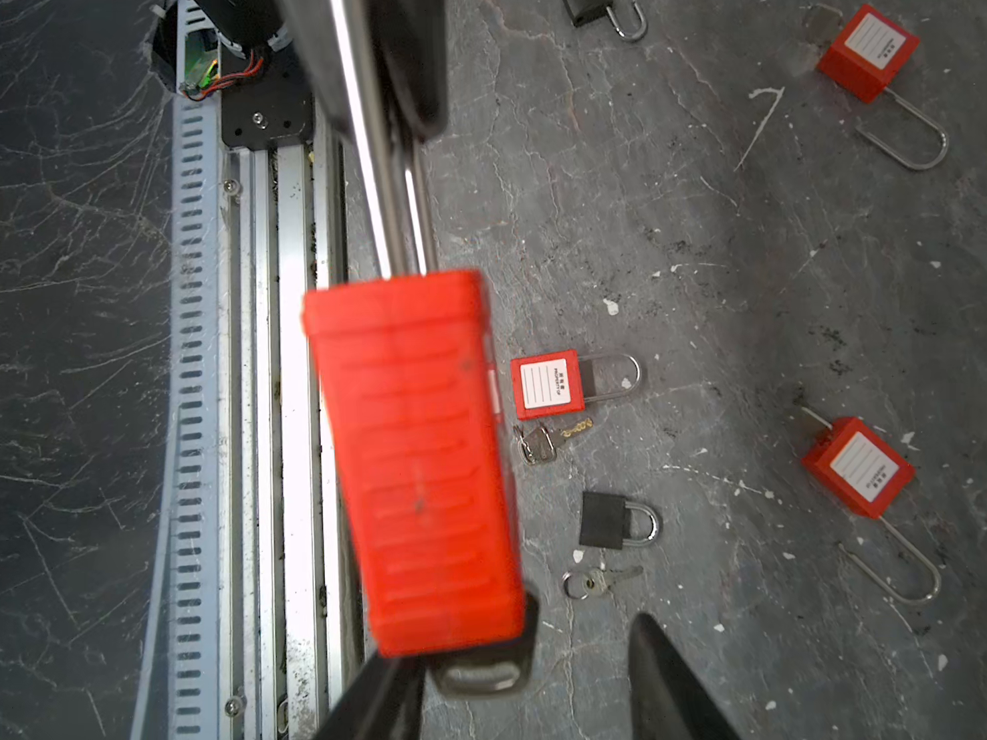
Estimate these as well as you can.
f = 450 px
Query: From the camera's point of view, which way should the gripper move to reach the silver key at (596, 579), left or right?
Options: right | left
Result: right
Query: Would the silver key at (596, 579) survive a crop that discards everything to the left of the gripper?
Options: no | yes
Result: yes
